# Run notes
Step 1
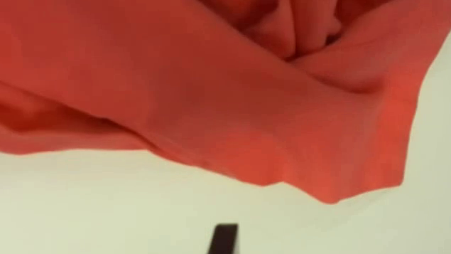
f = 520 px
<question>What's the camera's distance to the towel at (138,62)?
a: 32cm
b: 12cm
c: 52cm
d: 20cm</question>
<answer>d: 20cm</answer>
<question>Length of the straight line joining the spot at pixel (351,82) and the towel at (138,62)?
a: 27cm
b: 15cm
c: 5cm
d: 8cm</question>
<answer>d: 8cm</answer>
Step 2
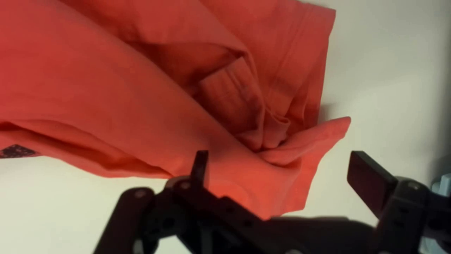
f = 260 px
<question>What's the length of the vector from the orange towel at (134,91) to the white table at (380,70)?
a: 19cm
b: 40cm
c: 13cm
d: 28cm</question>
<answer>a: 19cm</answer>
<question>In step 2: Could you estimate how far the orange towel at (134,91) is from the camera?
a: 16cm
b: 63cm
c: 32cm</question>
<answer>a: 16cm</answer>
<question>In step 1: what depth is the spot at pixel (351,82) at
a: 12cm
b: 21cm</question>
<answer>b: 21cm</answer>
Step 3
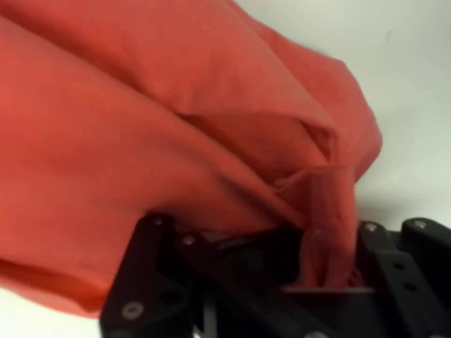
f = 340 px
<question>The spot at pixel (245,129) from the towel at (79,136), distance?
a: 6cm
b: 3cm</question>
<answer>a: 6cm</answer>
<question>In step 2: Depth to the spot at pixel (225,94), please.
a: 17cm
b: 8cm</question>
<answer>a: 17cm</answer>
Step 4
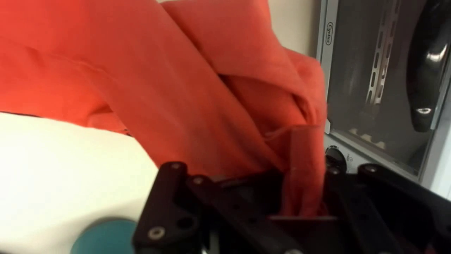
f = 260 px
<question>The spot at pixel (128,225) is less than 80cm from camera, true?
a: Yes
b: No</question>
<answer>a: Yes</answer>
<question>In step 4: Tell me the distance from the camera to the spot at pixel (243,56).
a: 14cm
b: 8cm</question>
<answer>a: 14cm</answer>
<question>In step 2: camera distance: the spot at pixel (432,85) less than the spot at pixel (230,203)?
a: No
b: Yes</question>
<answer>a: No</answer>
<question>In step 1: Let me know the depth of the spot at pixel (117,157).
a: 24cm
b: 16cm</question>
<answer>a: 24cm</answer>
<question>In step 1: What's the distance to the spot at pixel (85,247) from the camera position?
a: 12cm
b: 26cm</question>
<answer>b: 26cm</answer>
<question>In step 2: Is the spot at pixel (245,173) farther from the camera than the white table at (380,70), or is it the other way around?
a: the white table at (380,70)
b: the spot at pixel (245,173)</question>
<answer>a: the white table at (380,70)</answer>
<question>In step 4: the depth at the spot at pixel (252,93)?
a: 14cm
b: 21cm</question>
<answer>a: 14cm</answer>
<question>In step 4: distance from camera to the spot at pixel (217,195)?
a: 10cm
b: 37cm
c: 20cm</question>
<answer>a: 10cm</answer>
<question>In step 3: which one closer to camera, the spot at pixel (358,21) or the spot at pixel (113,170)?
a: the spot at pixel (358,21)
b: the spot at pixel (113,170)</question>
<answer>b: the spot at pixel (113,170)</answer>
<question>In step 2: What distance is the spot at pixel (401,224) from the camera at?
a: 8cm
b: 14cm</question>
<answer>a: 8cm</answer>
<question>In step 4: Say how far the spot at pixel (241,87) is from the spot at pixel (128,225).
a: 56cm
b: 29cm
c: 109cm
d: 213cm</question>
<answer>b: 29cm</answer>
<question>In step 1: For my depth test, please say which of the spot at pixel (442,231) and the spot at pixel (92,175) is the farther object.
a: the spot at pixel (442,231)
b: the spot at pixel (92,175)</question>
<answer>a: the spot at pixel (442,231)</answer>
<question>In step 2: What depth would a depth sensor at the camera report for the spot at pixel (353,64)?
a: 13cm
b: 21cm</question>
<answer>b: 21cm</answer>
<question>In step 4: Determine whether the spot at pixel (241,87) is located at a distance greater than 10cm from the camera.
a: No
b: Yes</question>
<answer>b: Yes</answer>
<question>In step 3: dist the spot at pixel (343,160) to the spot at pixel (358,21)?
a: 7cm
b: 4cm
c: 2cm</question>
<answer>a: 7cm</answer>
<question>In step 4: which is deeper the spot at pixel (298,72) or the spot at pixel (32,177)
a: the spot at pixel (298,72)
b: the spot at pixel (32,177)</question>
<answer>b: the spot at pixel (32,177)</answer>
